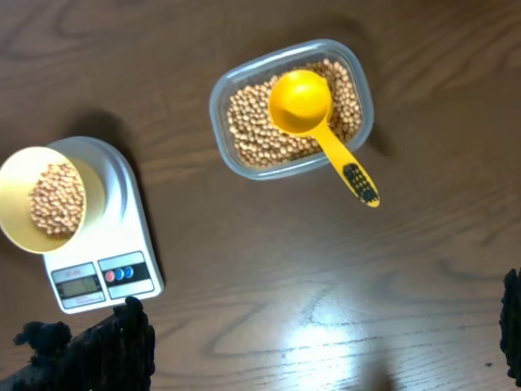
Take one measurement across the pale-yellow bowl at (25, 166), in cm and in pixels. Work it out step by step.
True span ≈ 12.3 cm
Edge pixels: (7, 236), (82, 160)
Span in the image = √((82 - 7)² + (236 - 160)²) = 107 px
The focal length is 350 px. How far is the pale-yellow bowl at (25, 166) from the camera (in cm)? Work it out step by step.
Depth = focal length × true span / span in the image = 350 × 12.3 / 107 = 40.2 cm
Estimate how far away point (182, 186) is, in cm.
44.8
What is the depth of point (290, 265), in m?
0.428
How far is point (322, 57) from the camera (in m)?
0.358
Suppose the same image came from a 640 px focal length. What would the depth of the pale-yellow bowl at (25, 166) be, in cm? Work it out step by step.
Depth = focal length × true span / span in the image = 640 × 12.3 / 107 = 73.6 cm
